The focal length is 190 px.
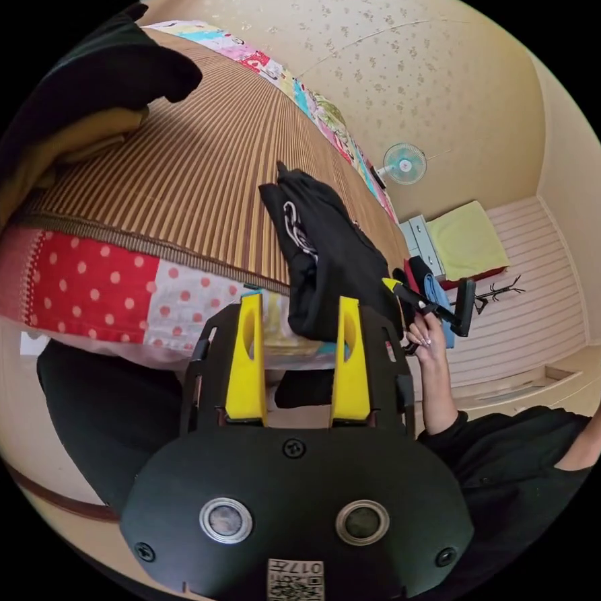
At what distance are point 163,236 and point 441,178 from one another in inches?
110.24

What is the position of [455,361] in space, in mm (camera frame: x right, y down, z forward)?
(2266, 895, 2122)

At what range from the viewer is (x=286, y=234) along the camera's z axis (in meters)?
0.265

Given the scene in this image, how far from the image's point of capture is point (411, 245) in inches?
89.93

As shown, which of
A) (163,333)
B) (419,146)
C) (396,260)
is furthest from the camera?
(419,146)

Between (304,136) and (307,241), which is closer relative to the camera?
(307,241)

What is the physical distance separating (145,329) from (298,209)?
0.845 feet

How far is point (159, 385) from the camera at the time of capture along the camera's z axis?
0.182m

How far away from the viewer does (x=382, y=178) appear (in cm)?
154.2

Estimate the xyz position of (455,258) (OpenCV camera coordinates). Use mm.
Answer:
(2091, -570, 2001)

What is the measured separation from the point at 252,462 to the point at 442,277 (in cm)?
280.0

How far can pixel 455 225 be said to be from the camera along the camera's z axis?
2.017m

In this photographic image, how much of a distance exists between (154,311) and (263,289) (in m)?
0.124

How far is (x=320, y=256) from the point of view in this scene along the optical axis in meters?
0.259

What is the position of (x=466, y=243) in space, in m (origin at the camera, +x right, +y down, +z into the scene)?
(2.244, -0.763, 1.898)

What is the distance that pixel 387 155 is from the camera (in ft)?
4.408

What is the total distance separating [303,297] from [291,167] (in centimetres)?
31.6

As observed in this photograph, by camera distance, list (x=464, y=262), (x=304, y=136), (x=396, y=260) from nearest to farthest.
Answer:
(x=304, y=136) → (x=396, y=260) → (x=464, y=262)

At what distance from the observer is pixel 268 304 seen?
0.234 meters

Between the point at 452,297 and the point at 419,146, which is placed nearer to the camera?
the point at 419,146

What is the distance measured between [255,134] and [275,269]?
0.315m

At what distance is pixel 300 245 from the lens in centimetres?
26.5

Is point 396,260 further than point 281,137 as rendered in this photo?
Yes
